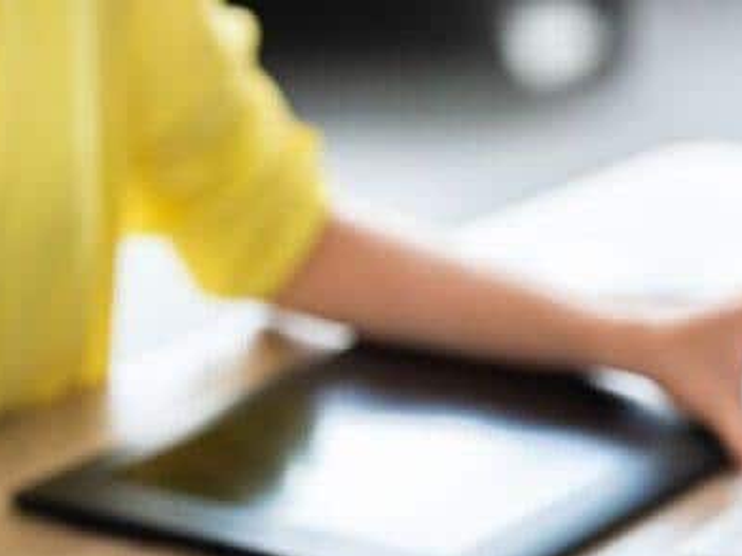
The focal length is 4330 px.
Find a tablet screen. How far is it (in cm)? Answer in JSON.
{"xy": [382, 463], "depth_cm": 198.5}
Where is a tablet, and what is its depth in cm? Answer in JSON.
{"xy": [420, 467], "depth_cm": 197.9}
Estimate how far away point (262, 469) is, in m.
1.991
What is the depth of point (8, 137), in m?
2.093
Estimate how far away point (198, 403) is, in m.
2.093
